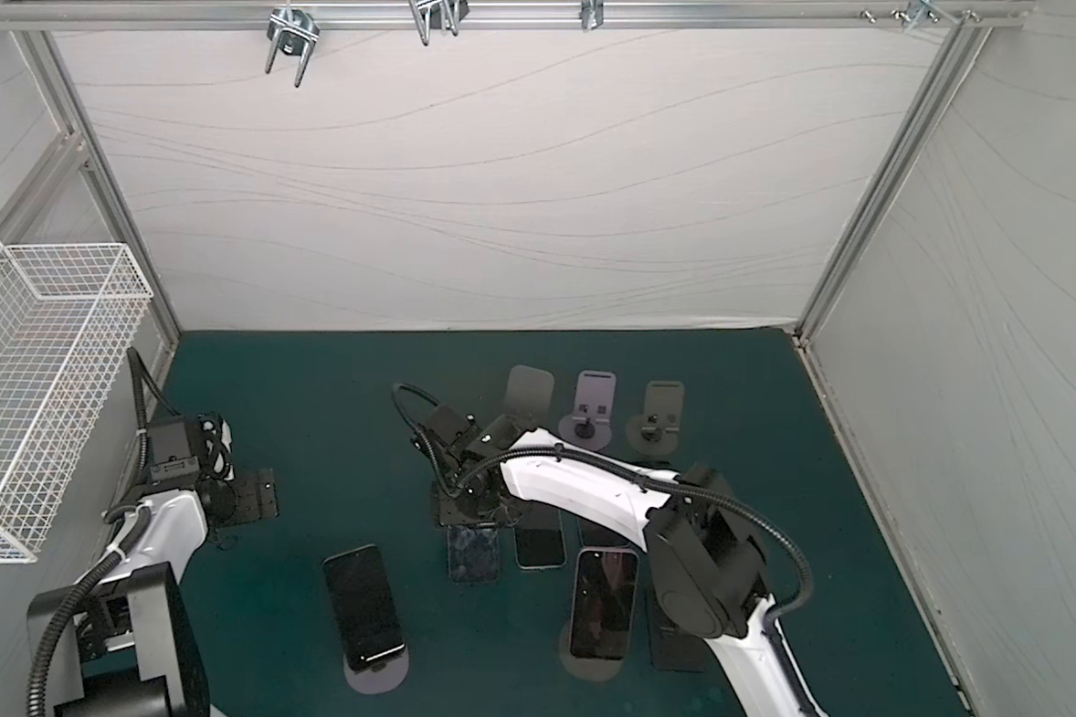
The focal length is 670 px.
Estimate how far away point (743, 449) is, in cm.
109.1
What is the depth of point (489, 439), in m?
0.719
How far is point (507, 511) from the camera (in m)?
0.794
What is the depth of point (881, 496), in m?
1.081
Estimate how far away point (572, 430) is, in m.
1.104
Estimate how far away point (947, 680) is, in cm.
84.9
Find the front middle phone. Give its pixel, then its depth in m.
(603, 628), 0.796 m
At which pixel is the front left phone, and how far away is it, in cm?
(370, 624), 78.8 cm
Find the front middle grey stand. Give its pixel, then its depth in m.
(585, 668), 0.855 m
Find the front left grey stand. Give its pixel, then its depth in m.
(392, 673), 0.849 m
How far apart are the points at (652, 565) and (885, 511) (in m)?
0.715
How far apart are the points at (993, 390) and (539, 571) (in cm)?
62.4
